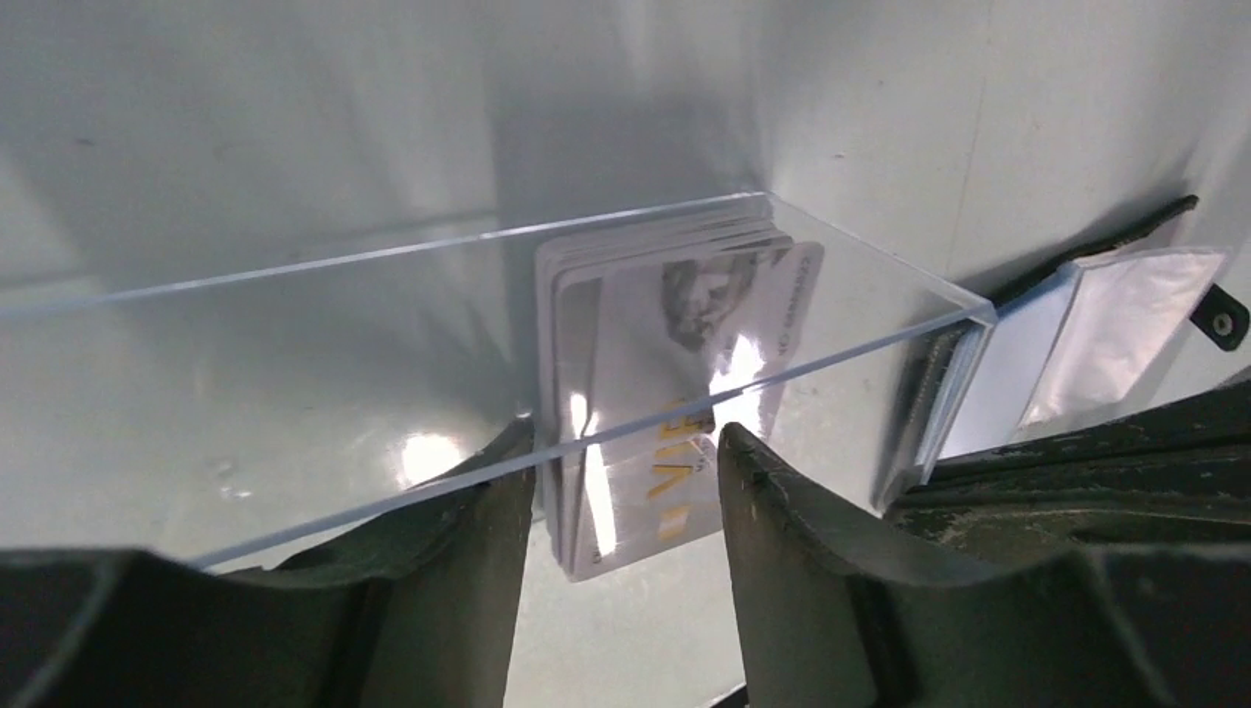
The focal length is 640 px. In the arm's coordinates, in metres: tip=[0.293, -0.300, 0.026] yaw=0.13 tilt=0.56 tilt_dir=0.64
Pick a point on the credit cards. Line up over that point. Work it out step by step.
Credit cards: at (673, 370)
Spot straight below the gripper: (623, 436)
Gap right in the image ~ 0.011 m
Gap up in the image ~ 0.019 m
Image right, in the arm's axes = (cos(yaw), sin(yaw)) = (cos(0.13), sin(0.13)) = (0.992, 0.130)
Image up, in the arm's axes = (-sin(yaw), cos(yaw)) = (-0.130, 0.992)
Move = gap right * image right + gap up * image up = 0.011 * (0.992, 0.130) + 0.019 * (-0.130, 0.992) = (0.008, 0.020) m
New position = tip + move = (0.293, -0.300) + (0.008, 0.020) = (0.301, -0.280) m
Length of the move = sqrt(0.008**2 + 0.020**2) = 0.022 m
Lined up before moving (within 0.02 m)? 0.022 >= 0.02, so no
